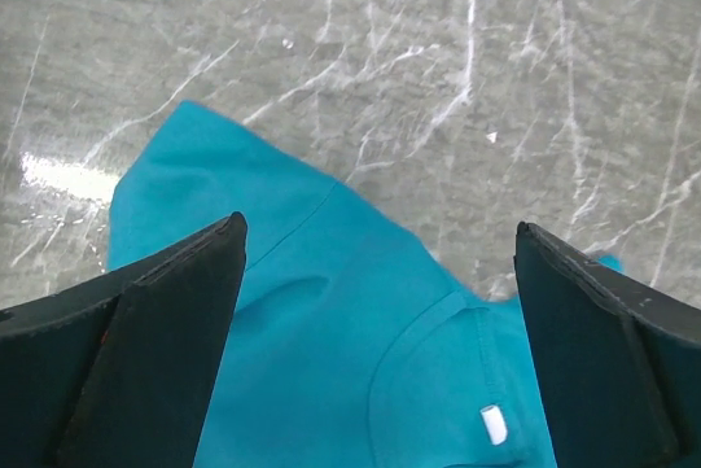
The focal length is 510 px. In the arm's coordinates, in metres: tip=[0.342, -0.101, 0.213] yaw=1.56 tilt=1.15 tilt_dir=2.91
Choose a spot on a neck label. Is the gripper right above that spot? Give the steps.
Neck label: at (494, 423)
Where the gripper would land: (263, 257)
Gap right in the picture ≈ 0.165 m
Gap up in the picture ≈ -0.109 m
Picture right, in the arm's axes = (cos(yaw), sin(yaw)) = (cos(1.56), sin(1.56)) = (0.011, 1.000)
Picture up, in the arm's axes = (-sin(yaw), cos(yaw)) = (-1.000, 0.011)
Move = gap right × picture right + gap up × picture up = 0.165 × (0.011, 1.000) + (-0.109) × (-1.000, 0.011) = (0.111, 0.164) m
Target = tip + move = (0.342, -0.101) + (0.111, 0.164) = (0.453, 0.063) m
Length of the move = √(0.111² + 0.164²) = 0.198 m
Lined up (within 0.02 m)? 0.198 ≥ 0.02, so no
